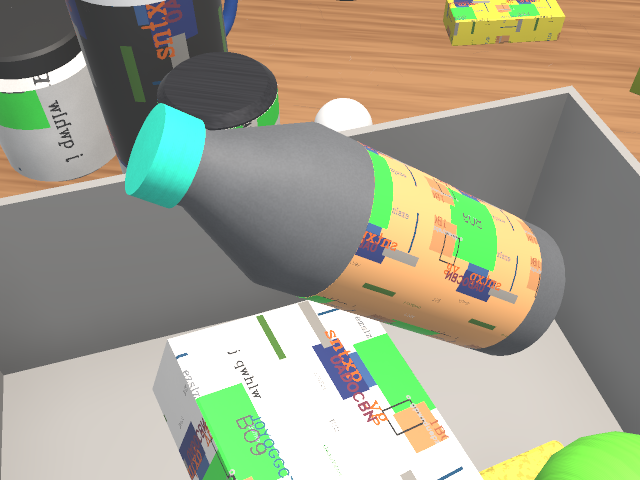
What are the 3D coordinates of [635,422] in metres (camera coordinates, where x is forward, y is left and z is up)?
(0.307, -0.148, -0.086)

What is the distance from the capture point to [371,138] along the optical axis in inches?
11.35

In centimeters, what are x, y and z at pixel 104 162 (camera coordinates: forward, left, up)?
(43.8, 14.4, 5.2)

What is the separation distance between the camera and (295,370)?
0.236 m

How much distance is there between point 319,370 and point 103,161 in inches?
10.39

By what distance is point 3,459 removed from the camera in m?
0.313

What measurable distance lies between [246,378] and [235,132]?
0.276 feet

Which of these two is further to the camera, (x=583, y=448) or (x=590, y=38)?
(x=590, y=38)

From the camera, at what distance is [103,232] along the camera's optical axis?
0.286 m

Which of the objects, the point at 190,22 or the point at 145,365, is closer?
the point at 190,22

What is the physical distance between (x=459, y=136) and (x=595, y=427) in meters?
0.157

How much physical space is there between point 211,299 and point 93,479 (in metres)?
0.101

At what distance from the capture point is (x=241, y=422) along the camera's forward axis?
0.216 meters

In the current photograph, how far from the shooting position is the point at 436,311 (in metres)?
0.238

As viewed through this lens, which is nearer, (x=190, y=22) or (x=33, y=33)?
(x=190, y=22)

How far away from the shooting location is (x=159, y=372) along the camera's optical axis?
0.241 metres

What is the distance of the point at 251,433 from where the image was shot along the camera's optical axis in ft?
0.703

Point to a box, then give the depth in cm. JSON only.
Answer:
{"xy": [502, 21], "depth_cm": 51.9}
